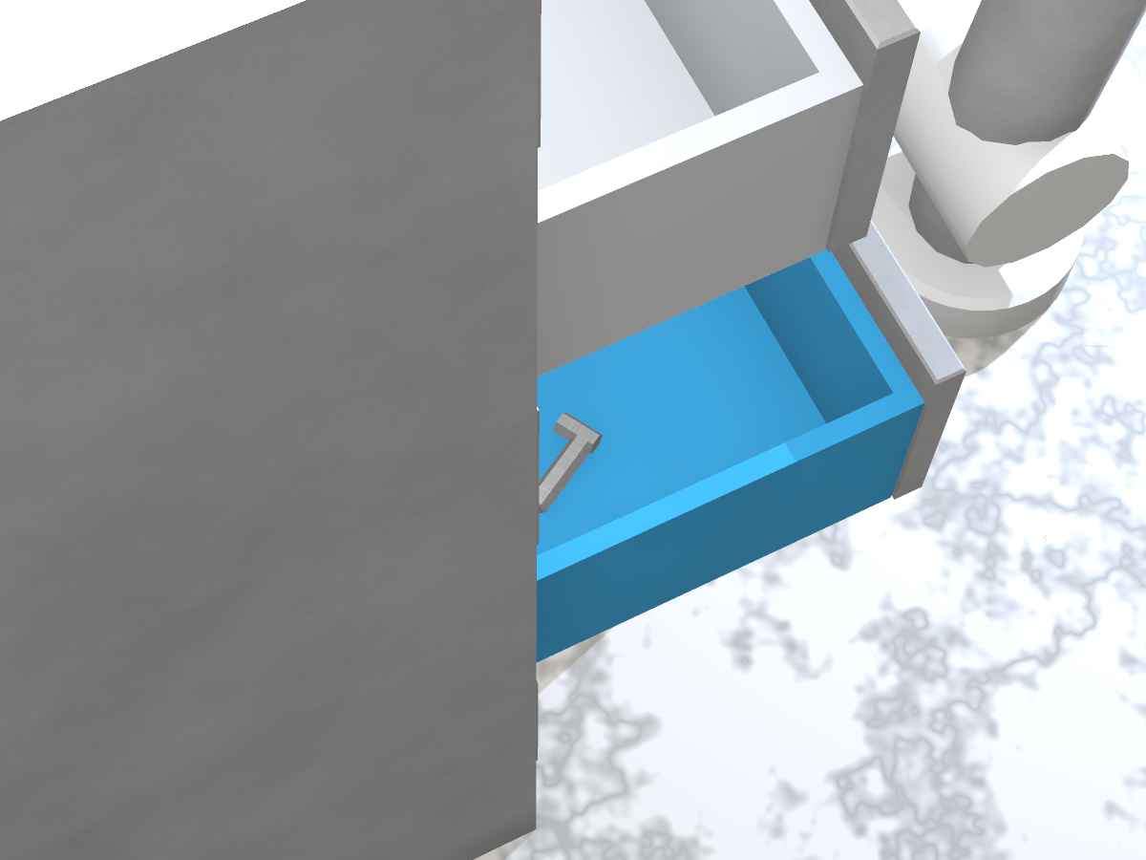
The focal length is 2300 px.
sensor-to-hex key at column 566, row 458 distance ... 86.3cm.
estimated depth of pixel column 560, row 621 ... 81.3cm.
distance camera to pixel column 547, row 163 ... 64.9cm.
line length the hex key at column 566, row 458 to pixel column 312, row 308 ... 38.7cm.
